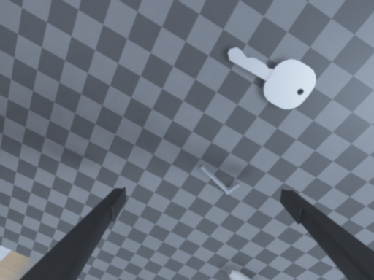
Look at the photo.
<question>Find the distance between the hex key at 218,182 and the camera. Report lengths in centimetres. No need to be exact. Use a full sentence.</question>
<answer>From where the picture was taken, the hex key at 218,182 is about 16 centimetres away.</answer>
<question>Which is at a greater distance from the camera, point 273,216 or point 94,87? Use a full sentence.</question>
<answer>Out of point 273,216 and point 94,87, the one further from the camera is point 273,216.</answer>
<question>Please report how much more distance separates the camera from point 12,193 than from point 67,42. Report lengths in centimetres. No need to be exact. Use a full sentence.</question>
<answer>The depth of point 12,193 exceeds that of point 67,42 by 6 centimetres.</answer>
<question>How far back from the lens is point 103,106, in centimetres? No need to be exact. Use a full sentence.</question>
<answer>The photo places point 103,106 at a depth of 14 centimetres.</answer>
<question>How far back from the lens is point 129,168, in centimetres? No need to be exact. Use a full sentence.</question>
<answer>Point 129,168 is at a depth of 16 centimetres.</answer>
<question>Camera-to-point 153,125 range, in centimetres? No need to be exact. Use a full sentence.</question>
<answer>Point 153,125 sits 15 centimetres from the camera.</answer>
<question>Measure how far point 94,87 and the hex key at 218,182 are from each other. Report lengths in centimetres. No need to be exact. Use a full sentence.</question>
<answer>The actual distance between point 94,87 and the hex key at 218,182 is close to 11 centimetres.</answer>
